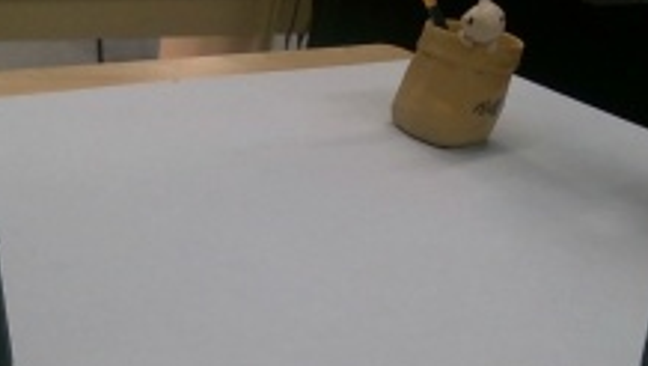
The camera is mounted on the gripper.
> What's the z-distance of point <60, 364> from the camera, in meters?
0.211
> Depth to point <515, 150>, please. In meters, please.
0.514
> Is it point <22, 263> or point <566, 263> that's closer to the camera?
point <22, 263>
